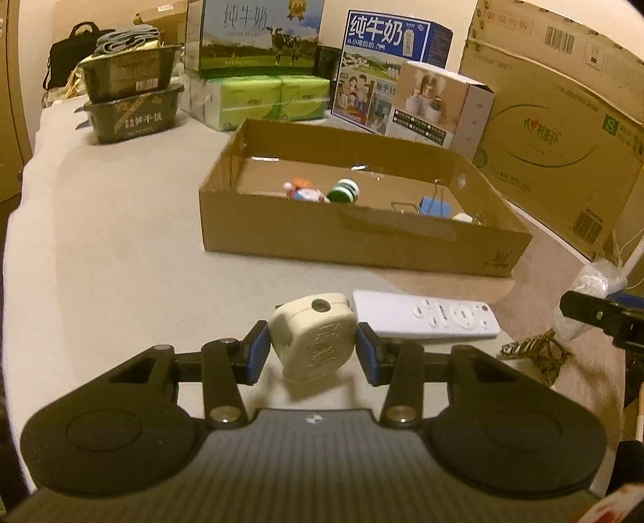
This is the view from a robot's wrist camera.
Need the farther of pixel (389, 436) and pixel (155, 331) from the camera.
pixel (155, 331)

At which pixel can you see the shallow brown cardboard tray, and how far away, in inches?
(354, 237), 9.9 inches

